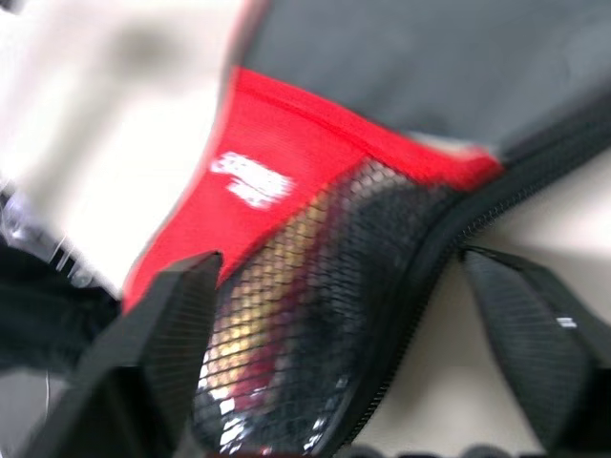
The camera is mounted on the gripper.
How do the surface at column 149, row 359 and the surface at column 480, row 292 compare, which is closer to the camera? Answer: The surface at column 149, row 359 is the nearer one.
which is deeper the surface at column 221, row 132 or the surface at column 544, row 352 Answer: The surface at column 221, row 132 is deeper.
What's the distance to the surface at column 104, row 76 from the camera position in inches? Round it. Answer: It's 12 inches away.
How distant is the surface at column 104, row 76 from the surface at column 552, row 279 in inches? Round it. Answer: Somewhere around 13 inches.
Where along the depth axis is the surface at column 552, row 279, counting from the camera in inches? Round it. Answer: Depth: 3 inches.
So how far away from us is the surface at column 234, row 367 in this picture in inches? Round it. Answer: That's 5 inches.
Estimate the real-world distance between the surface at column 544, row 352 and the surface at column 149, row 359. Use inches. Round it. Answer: That's roughly 3 inches.
